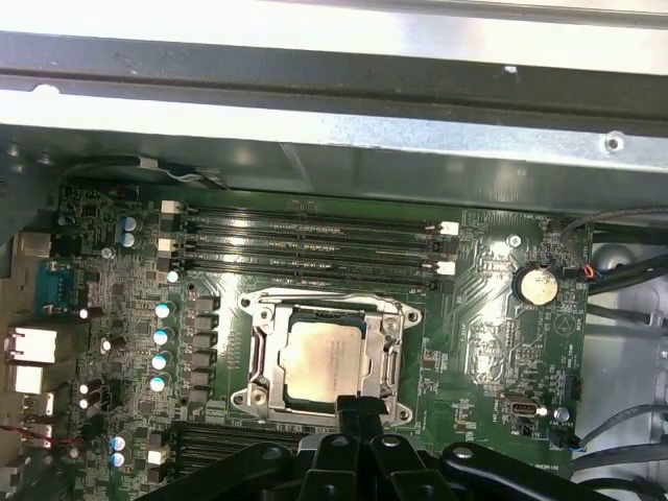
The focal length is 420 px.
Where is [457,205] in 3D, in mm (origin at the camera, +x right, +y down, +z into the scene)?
(67, -28, 222)

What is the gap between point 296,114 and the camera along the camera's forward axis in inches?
3.31

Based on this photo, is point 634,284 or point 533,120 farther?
point 634,284

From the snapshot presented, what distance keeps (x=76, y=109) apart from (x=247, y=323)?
0.549 ft

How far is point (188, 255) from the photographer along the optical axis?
235 mm

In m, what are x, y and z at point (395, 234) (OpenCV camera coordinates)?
(0.035, -0.012, 0.232)

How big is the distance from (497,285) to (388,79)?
0.179 metres

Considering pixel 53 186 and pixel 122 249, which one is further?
pixel 122 249

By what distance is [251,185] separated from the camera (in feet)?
0.750

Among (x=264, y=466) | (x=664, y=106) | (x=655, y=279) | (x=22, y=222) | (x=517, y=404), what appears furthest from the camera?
(x=655, y=279)

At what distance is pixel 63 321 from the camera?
8.95 inches

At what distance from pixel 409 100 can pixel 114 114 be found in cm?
6.1

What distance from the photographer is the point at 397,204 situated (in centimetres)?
23.3

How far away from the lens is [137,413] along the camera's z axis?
241 millimetres

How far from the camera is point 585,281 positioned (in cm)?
22.9

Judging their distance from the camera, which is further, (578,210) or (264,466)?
(578,210)

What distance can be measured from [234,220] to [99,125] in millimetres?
151

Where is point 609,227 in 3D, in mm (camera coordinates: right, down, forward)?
(165, -18, 244)

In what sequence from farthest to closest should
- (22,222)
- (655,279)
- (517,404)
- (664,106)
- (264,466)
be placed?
1. (655,279)
2. (517,404)
3. (22,222)
4. (264,466)
5. (664,106)

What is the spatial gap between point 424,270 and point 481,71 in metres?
0.157

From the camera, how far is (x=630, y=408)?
235mm

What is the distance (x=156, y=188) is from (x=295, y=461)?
7.28 inches

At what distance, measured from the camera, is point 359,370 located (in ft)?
0.752
